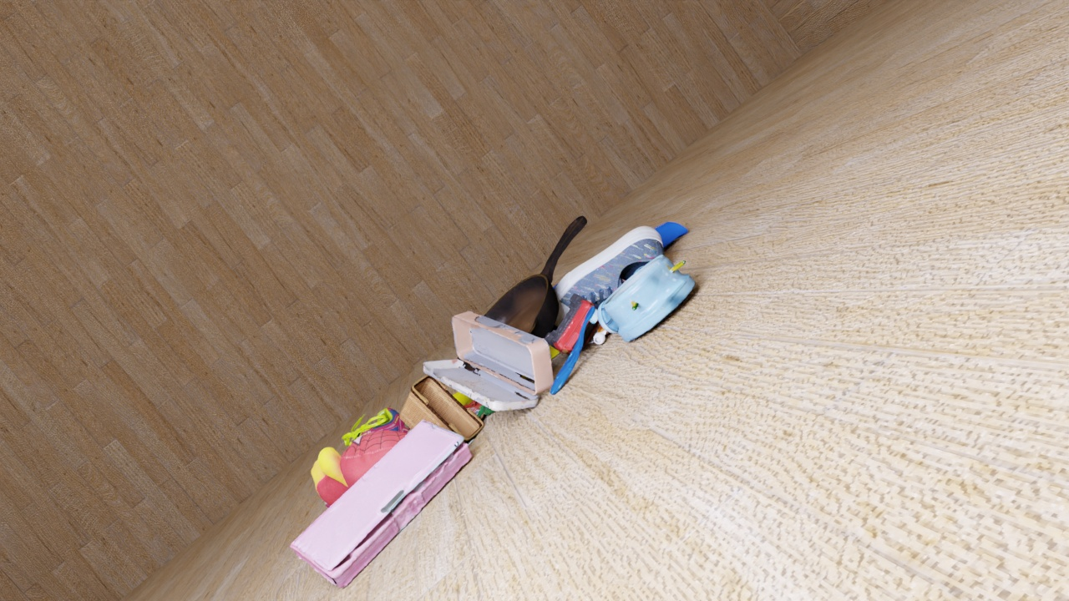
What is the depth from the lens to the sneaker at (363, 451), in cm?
142.3
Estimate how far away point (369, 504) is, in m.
0.924
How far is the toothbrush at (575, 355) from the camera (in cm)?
101.4
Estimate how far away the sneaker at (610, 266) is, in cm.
124.8
